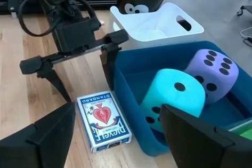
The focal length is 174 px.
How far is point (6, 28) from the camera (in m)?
0.430
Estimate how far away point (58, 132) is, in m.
0.077
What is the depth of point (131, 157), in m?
0.271
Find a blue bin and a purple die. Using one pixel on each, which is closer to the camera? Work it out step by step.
Blue bin: at (148, 143), depth ≈ 24.5 cm
Purple die: at (212, 71), depth ≈ 30.0 cm
Comparison: 24.5 < 30.0
Answer: blue bin
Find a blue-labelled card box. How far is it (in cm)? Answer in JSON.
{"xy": [104, 120], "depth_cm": 28.3}
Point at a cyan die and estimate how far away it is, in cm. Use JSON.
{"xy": [173, 98], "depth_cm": 24.9}
